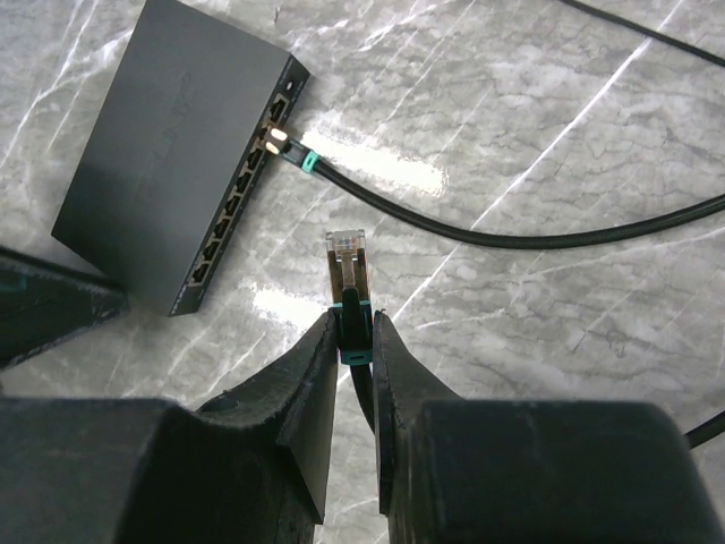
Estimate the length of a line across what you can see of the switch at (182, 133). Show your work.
Real size: about 15.7 cm
Edge pixels: (113, 278), (233, 27)
Size in pixels = sqrt((233 - 113)^2 + (278 - 27)^2) = 278 px
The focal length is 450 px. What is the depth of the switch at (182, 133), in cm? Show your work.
Distance from the camera = focal length * real size / size in pixels = 450 * 15.7 / 278 = 25.4 cm
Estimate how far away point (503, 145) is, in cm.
22.4
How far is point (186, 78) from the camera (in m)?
0.244
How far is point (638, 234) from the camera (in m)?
0.207
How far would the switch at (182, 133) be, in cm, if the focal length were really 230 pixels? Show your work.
Distance from the camera = focal length * real size / size in pixels = 230 * 15.7 / 278 = 13.0 cm
